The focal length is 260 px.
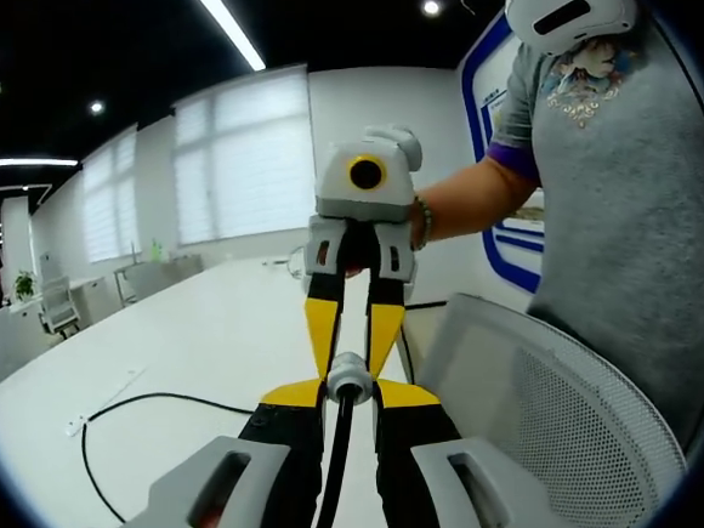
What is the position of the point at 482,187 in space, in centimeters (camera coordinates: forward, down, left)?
(32.0, -10.9, -18.5)

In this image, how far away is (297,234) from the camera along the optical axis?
8.313ft

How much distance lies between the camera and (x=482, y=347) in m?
0.282

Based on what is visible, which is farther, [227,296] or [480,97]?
[480,97]

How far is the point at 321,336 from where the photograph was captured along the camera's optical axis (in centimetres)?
14.6

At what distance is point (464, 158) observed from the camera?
233.3cm

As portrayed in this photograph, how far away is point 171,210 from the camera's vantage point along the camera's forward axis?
8.200ft

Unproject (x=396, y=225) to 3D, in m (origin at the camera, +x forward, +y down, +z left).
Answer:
(0.210, -0.032, -0.037)

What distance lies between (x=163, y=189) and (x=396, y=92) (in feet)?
9.635

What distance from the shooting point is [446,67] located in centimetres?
211.9

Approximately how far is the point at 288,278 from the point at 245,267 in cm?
59.7

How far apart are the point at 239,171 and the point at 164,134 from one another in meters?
1.389

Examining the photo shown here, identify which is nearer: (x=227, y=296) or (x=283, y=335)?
(x=283, y=335)

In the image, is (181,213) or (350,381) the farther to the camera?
(181,213)

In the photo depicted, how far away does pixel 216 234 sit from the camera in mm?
2546

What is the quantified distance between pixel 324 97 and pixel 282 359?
8.584ft

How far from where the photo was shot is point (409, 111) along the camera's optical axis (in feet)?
7.425

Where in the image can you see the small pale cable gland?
(350, 376)
